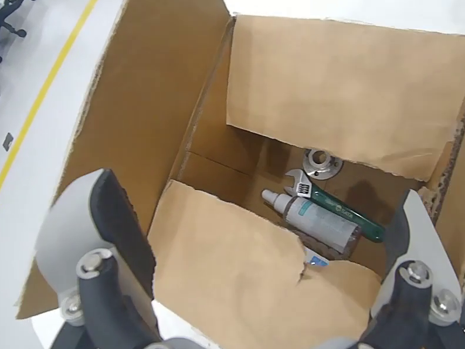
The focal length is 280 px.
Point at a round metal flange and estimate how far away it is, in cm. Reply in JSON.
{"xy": [321, 166], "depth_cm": 38.1}
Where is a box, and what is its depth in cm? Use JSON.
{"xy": [203, 104], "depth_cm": 29.7}
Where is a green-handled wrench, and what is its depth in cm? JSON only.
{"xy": [302, 187], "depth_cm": 38.7}
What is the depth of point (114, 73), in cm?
20.2
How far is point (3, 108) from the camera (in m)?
2.015
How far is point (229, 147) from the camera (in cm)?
36.0
